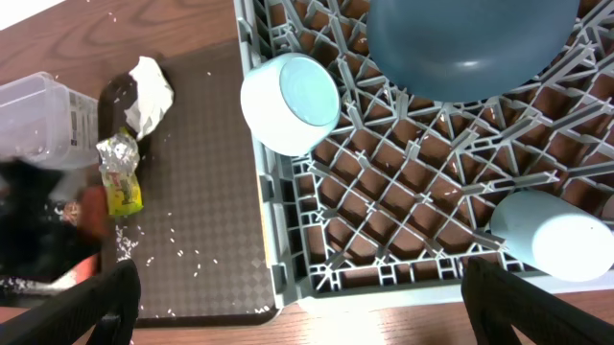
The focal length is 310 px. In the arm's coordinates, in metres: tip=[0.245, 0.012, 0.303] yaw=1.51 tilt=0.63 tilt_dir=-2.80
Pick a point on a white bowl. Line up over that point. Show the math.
White bowl: pixel (287, 101)
Where the gripper would land: (373, 232)
Error right in the picture ≈ -0.074 m
Error up in the picture ≈ 0.137 m
Picture right, in the arm's axes = (cos(yaw), sin(yaw)) = (cos(1.51), sin(1.51)) = (0.061, 0.998)
Picture up, in the arm's axes = (-sin(yaw), cos(yaw)) = (-0.998, 0.061)
Move = error right × picture right + error up × picture up = -0.074 × (0.061, 0.998) + 0.137 × (-0.998, 0.061) = (-0.141, -0.065) m
New position = tip + move = (0.245, 0.012) + (-0.141, -0.065) = (0.104, -0.053) m
Length of the move = √((-0.141)² + (-0.065)²) = 0.155 m
Lined up already (within 0.02 m)? 0.155 ≥ 0.02, so no
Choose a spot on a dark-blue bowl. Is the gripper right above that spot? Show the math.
Dark-blue bowl: pixel (471, 38)
Where the gripper would land: (373, 232)
Error right in the picture ≈ 0.100 m
Error up in the picture ≈ 0.180 m
Picture right, in the arm's axes = (cos(yaw), sin(yaw)) = (cos(1.51), sin(1.51)) = (0.061, 0.998)
Picture up, in the arm's axes = (-sin(yaw), cos(yaw)) = (-0.998, 0.061)
Move = error right × picture right + error up × picture up = 0.100 × (0.061, 0.998) + 0.180 × (-0.998, 0.061) = (-0.174, 0.111) m
New position = tip + move = (0.245, 0.012) + (-0.174, 0.111) = (0.071, 0.123) m
Length of the move = √((-0.174)² + 0.111²) = 0.206 m
Lined up (within 0.02 m)? 0.206 ≥ 0.02, so no
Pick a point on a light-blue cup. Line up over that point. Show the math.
Light-blue cup: pixel (555, 235)
Where the gripper would land: (373, 232)
Error right in the picture ≈ 0.151 m
Error up in the picture ≈ 0.005 m
Picture right, in the arm's axes = (cos(yaw), sin(yaw)) = (cos(1.51), sin(1.51)) = (0.061, 0.998)
Picture up, in the arm's axes = (-sin(yaw), cos(yaw)) = (-0.998, 0.061)
Move = error right × picture right + error up × picture up = 0.151 × (0.061, 0.998) + 0.005 × (-0.998, 0.061) = (0.004, 0.151) m
New position = tip + move = (0.245, 0.012) + (0.004, 0.151) = (0.249, 0.163) m
Length of the move = √(0.004² + 0.151²) = 0.151 m
Lined up already (within 0.02 m)? 0.151 ≥ 0.02, so no
